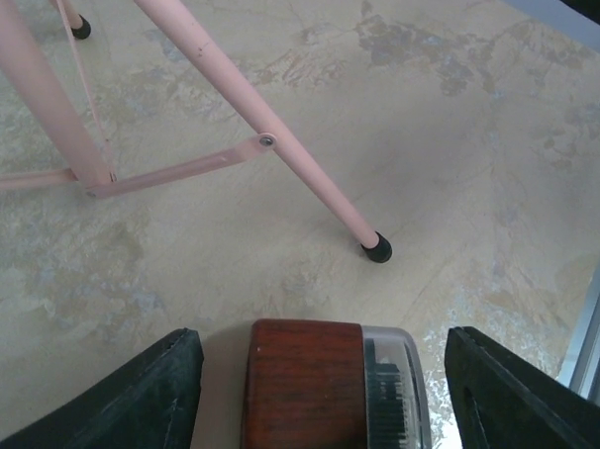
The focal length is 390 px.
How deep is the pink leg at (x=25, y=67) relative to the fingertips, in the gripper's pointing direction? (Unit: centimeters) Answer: Roughly 10.9 cm ahead of the tips.
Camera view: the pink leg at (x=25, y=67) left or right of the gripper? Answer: From what I can see, left.
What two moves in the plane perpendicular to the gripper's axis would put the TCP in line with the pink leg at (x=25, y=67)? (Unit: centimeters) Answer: You'd move 13.3 cm left and 5.7 cm up.
